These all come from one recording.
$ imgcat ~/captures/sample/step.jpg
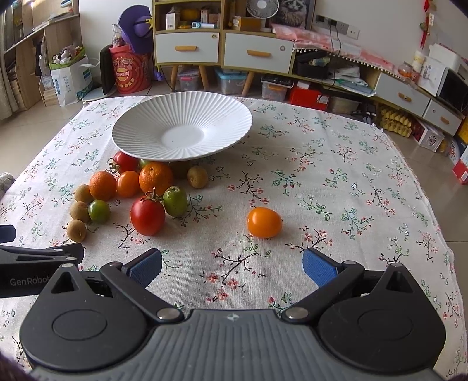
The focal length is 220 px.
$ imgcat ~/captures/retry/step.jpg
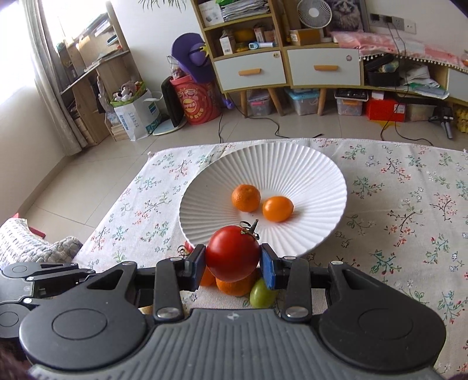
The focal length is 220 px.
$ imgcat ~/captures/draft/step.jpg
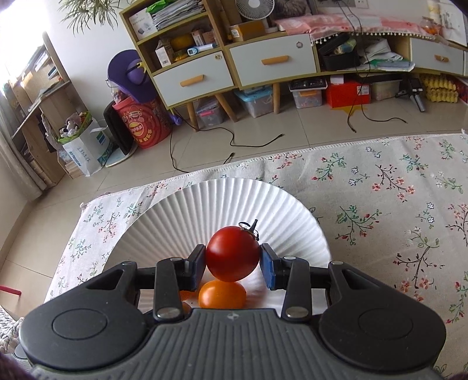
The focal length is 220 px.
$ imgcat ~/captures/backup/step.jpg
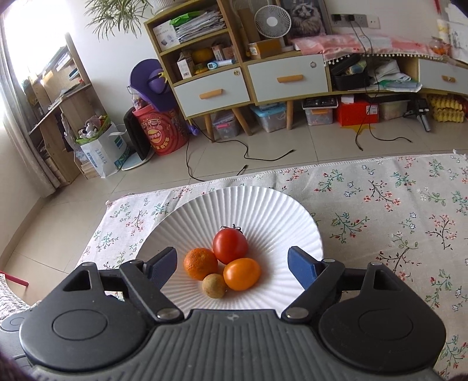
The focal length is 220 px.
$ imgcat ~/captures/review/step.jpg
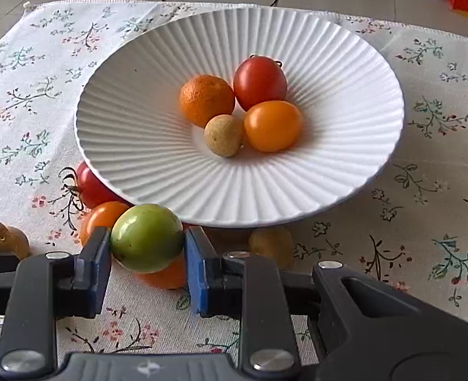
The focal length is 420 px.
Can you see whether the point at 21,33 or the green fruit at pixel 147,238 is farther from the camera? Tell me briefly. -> Probably the point at 21,33.
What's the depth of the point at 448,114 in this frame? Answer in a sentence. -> The depth is 29.7 centimeters.
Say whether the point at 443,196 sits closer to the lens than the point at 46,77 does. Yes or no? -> yes
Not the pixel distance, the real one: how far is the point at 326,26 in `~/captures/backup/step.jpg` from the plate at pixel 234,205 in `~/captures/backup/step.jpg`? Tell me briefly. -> About 120.9 centimeters.
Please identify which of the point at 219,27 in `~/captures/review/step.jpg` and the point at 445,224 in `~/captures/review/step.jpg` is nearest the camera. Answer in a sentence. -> The point at 445,224 in `~/captures/review/step.jpg` is nearer the lens.
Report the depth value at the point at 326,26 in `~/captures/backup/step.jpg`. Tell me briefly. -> Maybe 82.1 centimeters.
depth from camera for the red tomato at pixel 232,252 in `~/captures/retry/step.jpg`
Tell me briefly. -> Depth: 12.1 centimeters.
